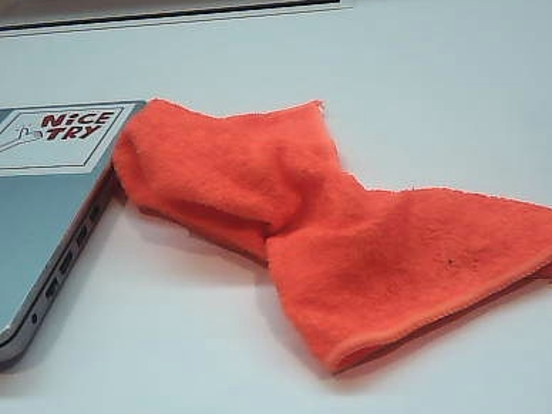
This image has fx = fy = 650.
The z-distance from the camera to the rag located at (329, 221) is 30 cm.
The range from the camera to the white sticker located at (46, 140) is 42 cm.
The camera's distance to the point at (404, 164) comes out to 38 cm.
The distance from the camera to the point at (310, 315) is 27 cm.
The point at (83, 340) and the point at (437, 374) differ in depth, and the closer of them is the point at (437, 374).
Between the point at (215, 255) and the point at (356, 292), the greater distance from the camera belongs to the point at (215, 255).
